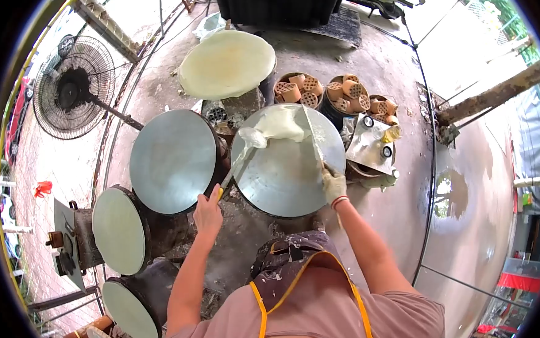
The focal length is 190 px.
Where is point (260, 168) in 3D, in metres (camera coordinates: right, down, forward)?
(-0.029, -0.001, 0.614)

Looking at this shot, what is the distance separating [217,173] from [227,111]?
15.17 inches

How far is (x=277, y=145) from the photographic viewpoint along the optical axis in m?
0.623

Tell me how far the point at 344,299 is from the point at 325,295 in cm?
3.3

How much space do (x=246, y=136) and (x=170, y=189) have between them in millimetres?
332

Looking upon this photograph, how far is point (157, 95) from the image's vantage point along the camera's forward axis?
5.319 ft

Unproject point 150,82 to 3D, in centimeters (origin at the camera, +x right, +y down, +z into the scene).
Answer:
(-135.4, -98.0, 164.2)

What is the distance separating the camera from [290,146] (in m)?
0.626

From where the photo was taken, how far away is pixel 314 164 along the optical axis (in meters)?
0.619

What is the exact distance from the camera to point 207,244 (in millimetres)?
431

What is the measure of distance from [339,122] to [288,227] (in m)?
0.852

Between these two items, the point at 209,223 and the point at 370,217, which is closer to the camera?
the point at 209,223

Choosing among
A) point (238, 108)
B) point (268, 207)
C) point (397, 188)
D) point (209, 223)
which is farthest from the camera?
point (397, 188)

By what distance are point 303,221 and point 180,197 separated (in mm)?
1038

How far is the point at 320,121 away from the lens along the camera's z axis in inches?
25.47

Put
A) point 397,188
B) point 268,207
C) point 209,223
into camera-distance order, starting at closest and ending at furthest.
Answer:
point 209,223 < point 268,207 < point 397,188

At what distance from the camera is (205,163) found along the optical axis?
2.038ft

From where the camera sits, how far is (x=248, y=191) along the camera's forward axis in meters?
0.614

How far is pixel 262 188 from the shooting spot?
0.610 metres

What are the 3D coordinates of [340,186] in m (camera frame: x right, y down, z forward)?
(0.202, 0.051, 0.516)

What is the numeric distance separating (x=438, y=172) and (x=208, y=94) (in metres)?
2.361

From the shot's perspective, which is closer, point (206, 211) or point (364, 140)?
point (206, 211)
